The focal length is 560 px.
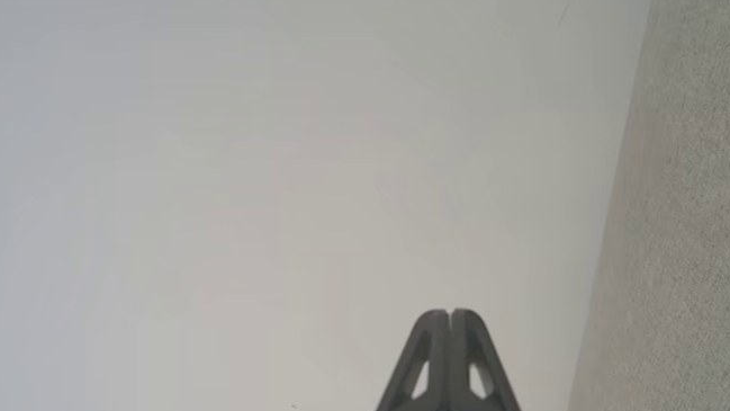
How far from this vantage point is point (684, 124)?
0.270 metres

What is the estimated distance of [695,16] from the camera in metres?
0.267

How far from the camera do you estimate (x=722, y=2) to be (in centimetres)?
23.6

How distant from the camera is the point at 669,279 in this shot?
279 mm

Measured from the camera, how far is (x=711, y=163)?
23.8 cm

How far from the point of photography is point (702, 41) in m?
0.256

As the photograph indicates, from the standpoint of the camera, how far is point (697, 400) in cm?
24.0

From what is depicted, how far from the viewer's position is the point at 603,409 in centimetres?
39.9
